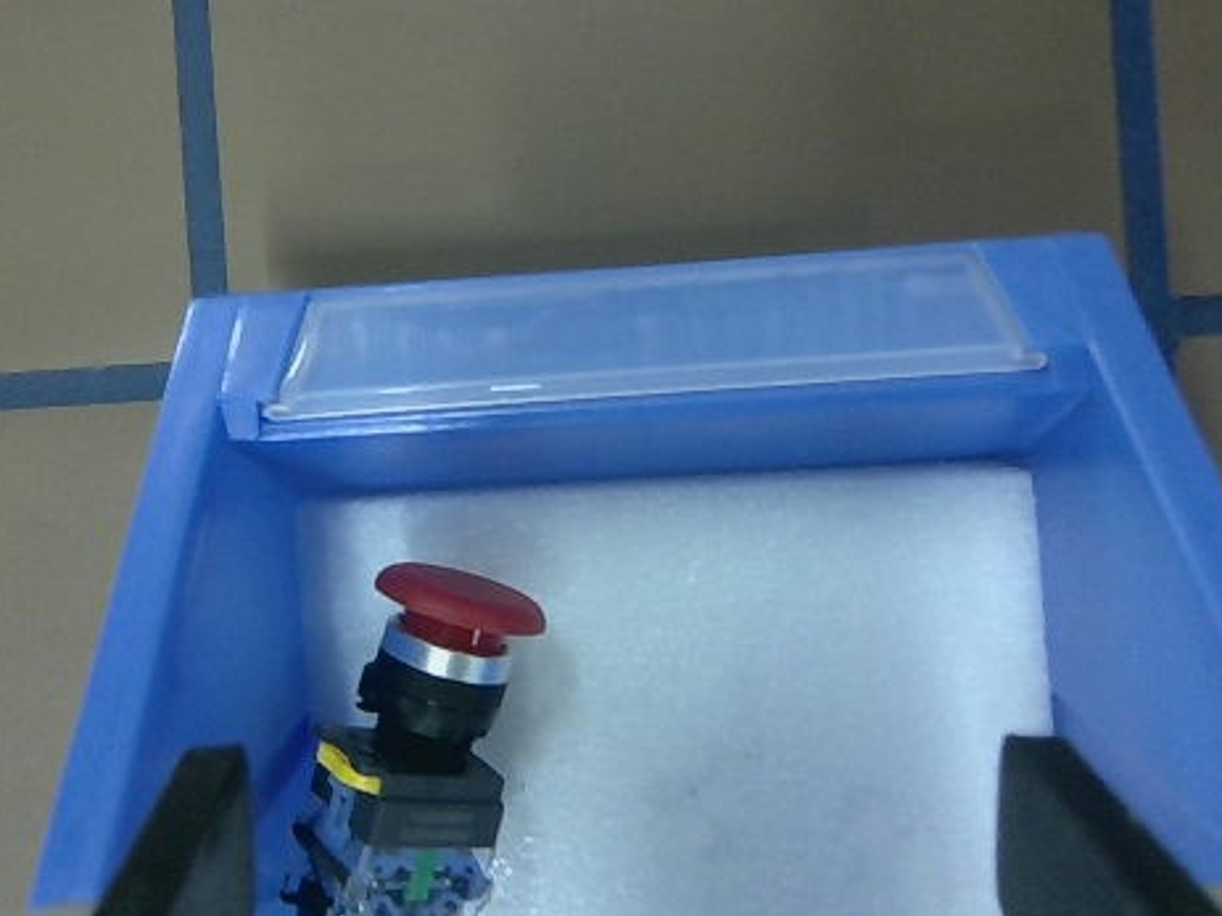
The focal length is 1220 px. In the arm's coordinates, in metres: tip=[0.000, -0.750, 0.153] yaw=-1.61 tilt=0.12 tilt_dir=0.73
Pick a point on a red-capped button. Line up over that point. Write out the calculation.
Red-capped button: at (463, 611)
Going straight down, the gripper lands at: (619, 562)
Offset right in the image: about -0.033 m
Offset up in the image: about -0.003 m
Image right, in the arm's axes = (cos(yaw), sin(yaw)) = (cos(-1.61), sin(-1.61)) = (-0.039, -0.999)
Image up, in the arm's axes = (-sin(yaw), cos(yaw)) = (0.999, -0.039)
Move = offset right * image right + offset up * image up = -0.033 * (-0.039, -0.999) + (-0.003) * (0.999, -0.039) = (-0.002, 0.033) m
New position = tip + move = (0.000, -0.750) + (-0.002, 0.033) = (-0.002, -0.717) m
Length of the move = sqrt((-0.002)^2 + 0.033^2) = 0.033 m
Lined up before the move (within 0.02 m)? 0.033 >= 0.02, so no
